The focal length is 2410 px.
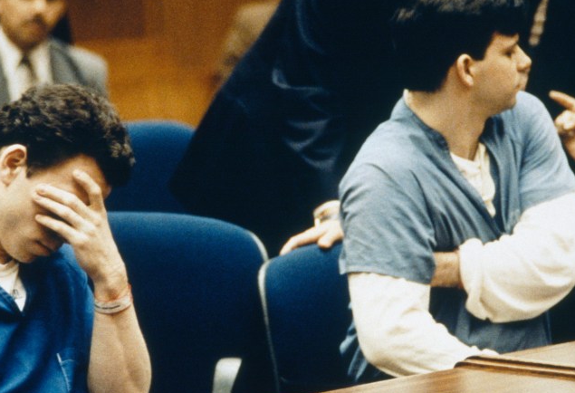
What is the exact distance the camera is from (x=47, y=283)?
3455 millimetres

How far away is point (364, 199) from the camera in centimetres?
399

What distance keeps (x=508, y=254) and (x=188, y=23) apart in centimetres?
687

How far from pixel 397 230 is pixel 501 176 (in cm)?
40

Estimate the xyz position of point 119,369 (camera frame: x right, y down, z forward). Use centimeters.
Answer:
(-24, 25, 345)

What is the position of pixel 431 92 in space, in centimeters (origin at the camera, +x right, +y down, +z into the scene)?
(25, -18, 417)

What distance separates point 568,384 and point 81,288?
0.77 meters

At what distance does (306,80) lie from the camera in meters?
5.28

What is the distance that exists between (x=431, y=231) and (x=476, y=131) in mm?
280

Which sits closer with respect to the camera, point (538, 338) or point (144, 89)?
point (538, 338)

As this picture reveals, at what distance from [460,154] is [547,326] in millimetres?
393

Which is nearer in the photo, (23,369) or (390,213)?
(23,369)

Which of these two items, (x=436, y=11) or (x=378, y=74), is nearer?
(x=436, y=11)

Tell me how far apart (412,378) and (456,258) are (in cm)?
76

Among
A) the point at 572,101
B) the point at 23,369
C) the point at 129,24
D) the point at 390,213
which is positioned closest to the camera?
the point at 23,369

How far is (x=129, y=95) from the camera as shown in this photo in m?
10.4

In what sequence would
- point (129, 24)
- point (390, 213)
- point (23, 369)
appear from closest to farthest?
point (23, 369) → point (390, 213) → point (129, 24)

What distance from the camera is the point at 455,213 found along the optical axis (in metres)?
4.10

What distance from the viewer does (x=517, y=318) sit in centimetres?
412

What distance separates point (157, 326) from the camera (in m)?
4.58

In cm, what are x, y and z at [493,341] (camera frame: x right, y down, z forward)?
(35, 25, 411)

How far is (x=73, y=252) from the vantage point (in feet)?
11.4

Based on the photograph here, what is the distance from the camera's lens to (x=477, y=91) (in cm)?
415
